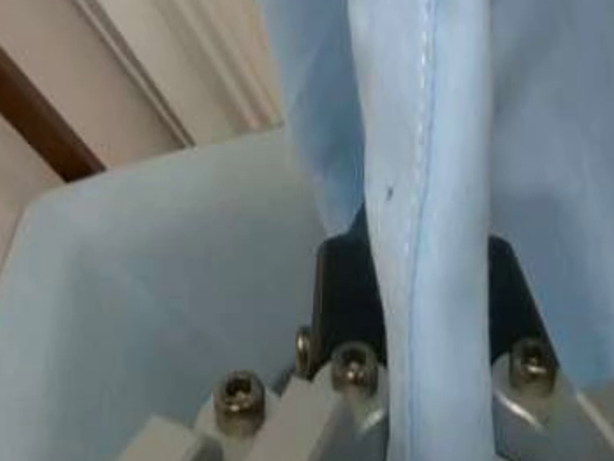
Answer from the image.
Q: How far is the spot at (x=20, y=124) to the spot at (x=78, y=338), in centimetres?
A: Best guess: 21.5cm.
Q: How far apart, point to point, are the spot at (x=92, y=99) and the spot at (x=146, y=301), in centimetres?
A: Looks like 39.8cm.
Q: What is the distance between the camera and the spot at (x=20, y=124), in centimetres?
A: I'd estimate 70.0cm.
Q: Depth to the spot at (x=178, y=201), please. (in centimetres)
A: Close to 69.8cm.
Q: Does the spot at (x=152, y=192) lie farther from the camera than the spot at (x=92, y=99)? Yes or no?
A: No
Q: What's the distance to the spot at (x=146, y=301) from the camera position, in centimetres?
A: 72.0cm from the camera.
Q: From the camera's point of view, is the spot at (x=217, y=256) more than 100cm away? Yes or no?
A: No
